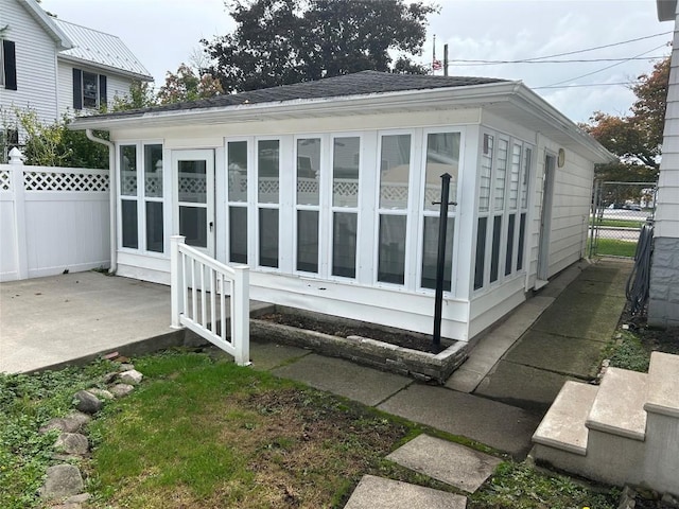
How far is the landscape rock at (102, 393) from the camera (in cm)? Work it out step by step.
Opposite edges: (86, 390), (114, 397)
True size ~ 20.3 cm
Apparent size = sqrt((114 - 86)**2 + (397 - 390)**2) = 29 px
Focal length ~ 490 px
Depth = focal length * true size / apparent size = 490 * 20.3 / 29 = 343.0 cm
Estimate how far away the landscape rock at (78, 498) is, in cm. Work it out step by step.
Opposite edges: (65, 503), (92, 495)
True size ~ 13.5 cm
Apparent size = sqrt((92 - 65)**2 + (503 - 495)**2) = 28 px
Depth = focal length * true size / apparent size = 490 * 13.5 / 28 = 236.2 cm
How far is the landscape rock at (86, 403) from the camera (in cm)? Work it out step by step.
Opposite edges: (74, 402), (102, 402)
True size ~ 19.0 cm
Apparent size = 102 - 74 = 28 px
Depth = focal length * true size / apparent size = 490 * 19.0 / 28 = 332.5 cm
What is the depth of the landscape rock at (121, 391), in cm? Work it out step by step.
Opposite edges: (109, 390), (134, 386)
True size ~ 18.7 cm
Apparent size = sqrt((134 - 109)**2 + (390 - 386)**2) = 25 px
Depth = focal length * true size / apparent size = 490 * 18.7 / 25 = 366.5 cm
